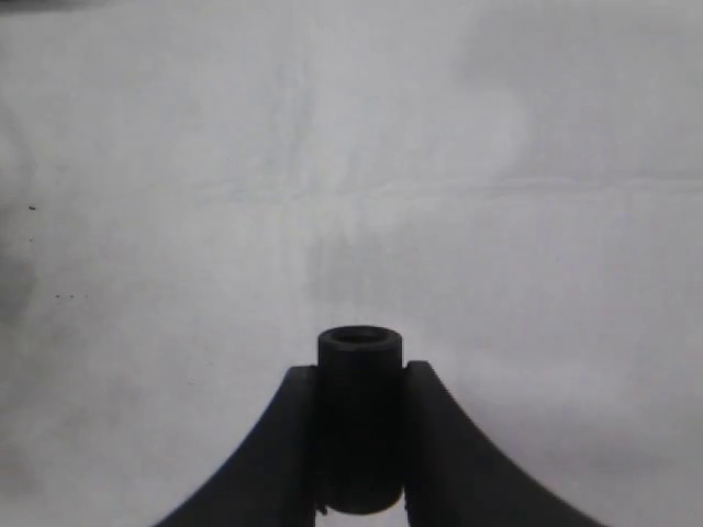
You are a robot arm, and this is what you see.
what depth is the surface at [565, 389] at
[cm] Roughly 20.2 cm.
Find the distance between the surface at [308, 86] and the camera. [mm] 222 mm from the camera.
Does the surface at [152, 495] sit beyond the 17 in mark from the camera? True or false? False.
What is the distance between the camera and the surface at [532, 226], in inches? I'd say 8.2 in.
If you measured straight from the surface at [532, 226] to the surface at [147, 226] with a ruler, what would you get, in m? It's about 0.153 m.
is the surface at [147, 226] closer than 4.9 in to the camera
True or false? False.
